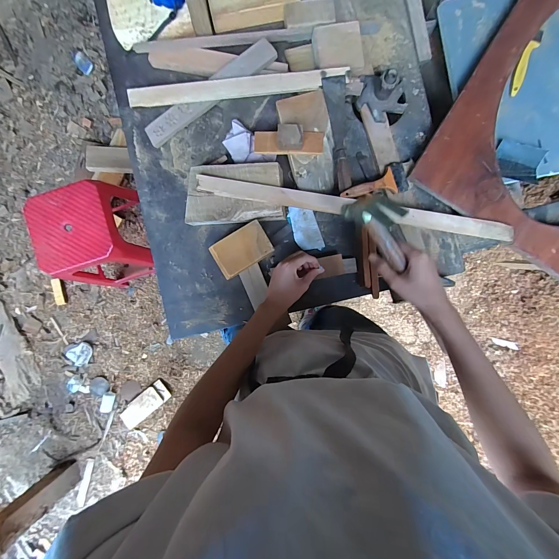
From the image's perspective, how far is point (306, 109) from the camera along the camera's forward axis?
0.561 meters

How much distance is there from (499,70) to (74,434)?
2.035m

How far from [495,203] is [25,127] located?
201.3cm

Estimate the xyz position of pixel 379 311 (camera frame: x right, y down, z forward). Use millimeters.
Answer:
(462, 147, 1297)

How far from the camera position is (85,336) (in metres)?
1.374

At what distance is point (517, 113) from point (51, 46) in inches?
78.44

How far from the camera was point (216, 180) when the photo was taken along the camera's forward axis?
1.796ft

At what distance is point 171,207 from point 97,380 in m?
1.186

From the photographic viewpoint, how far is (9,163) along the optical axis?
1414 mm

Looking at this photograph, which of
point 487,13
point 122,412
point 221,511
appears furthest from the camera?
point 122,412

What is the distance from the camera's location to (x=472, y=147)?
57.1cm

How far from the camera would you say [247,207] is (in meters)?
0.558

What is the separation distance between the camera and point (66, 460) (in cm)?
134.3

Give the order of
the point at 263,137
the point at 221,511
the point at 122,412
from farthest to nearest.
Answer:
the point at 122,412 > the point at 263,137 > the point at 221,511

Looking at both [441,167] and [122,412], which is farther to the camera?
[122,412]

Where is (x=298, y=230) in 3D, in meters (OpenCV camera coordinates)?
(0.040, -0.104, 0.597)

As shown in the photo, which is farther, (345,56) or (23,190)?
(23,190)

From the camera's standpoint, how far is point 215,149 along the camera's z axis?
1.964 ft

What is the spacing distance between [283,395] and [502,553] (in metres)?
0.202

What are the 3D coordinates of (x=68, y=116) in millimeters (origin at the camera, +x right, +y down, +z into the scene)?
(-1041, -808, 1385)

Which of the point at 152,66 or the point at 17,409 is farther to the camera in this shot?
the point at 17,409

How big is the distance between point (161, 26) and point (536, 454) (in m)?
0.924

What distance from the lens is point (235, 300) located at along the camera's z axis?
1.972 ft
